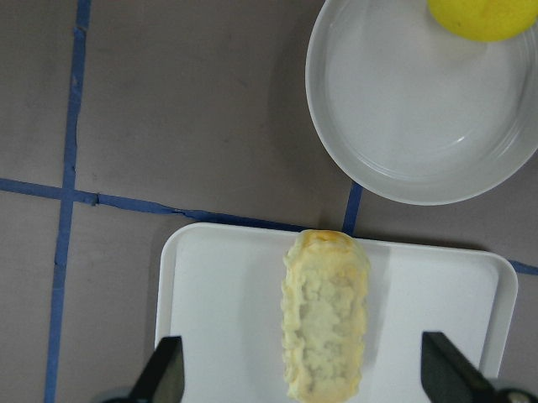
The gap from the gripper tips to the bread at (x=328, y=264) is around 13.8 centimetres.
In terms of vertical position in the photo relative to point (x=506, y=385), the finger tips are further up.
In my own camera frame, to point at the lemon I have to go up.
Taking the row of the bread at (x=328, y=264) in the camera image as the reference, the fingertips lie below it.
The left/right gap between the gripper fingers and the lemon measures 12.9 centimetres right.
